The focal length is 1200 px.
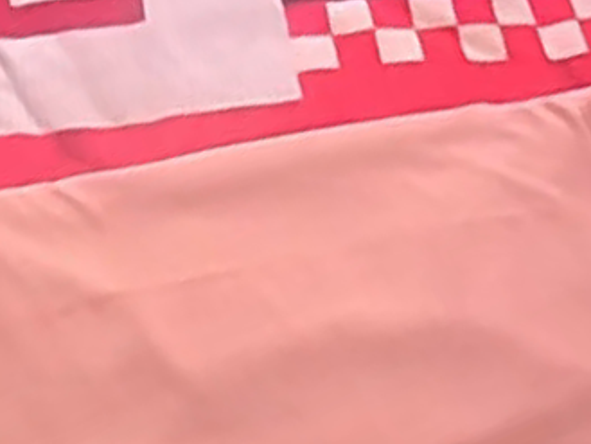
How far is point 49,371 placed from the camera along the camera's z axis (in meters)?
0.600

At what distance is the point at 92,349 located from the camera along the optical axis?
2.000 ft

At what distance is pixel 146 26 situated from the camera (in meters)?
0.736

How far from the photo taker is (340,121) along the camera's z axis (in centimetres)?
72.0

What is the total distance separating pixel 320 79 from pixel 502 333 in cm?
19.2

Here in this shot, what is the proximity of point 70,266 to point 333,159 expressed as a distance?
16.8 centimetres

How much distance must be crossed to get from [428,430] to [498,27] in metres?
0.278

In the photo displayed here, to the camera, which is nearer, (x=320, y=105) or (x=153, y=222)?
(x=153, y=222)

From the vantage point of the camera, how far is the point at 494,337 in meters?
0.646

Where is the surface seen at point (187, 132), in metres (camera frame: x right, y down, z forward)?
(-0.064, -0.053, 0.707)

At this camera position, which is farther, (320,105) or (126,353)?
(320,105)

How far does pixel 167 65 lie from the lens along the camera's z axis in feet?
2.386

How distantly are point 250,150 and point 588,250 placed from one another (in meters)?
0.195

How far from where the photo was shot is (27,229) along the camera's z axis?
636 millimetres

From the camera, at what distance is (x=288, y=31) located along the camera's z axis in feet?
2.463

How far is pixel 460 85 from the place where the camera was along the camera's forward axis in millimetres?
751

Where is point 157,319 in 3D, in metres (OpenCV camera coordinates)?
(-0.073, 0.051, 0.626)

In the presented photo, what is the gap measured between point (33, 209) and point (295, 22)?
21.3 cm

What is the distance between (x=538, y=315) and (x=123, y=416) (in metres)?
0.227

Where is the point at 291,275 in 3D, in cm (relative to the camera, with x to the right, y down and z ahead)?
(-0.2, 2.9, 65.4)
